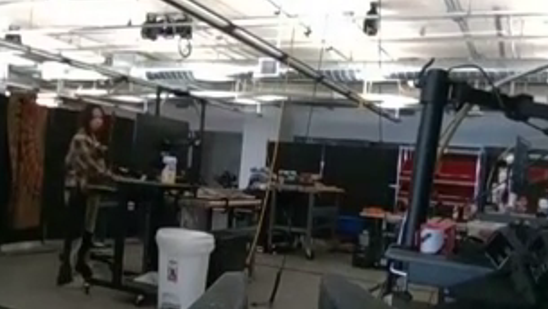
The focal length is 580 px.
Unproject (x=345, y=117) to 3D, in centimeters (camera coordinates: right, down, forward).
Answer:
(70.1, -35.6, 590.5)

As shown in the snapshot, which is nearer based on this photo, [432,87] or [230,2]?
[432,87]

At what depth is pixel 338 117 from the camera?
5904mm

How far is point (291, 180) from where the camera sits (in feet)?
19.177

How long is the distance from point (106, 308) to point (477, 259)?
11.159 feet

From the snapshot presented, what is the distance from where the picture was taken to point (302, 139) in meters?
5.922

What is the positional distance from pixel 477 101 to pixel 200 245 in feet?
10.291

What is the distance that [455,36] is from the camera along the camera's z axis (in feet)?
18.849

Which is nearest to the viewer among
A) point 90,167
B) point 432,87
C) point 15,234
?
point 432,87

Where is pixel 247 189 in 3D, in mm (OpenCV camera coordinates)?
(-274, 351, 5726)

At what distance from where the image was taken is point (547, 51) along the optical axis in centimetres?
576.9

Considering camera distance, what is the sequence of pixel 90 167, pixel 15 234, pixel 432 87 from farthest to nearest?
pixel 15 234 → pixel 90 167 → pixel 432 87

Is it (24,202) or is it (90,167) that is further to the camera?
(24,202)

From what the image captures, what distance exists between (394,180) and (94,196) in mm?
2872

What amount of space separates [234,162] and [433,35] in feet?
7.411

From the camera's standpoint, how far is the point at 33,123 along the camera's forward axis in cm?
557.0

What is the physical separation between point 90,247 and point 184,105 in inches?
69.90

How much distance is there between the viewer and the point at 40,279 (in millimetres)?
4692

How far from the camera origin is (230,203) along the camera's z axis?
202.37 inches

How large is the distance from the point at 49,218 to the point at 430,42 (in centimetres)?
412.7

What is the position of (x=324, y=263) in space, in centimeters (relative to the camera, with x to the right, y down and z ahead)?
(49.1, 108.6, 578.5)

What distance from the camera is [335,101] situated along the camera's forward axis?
5.863 metres

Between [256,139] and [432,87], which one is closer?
[432,87]
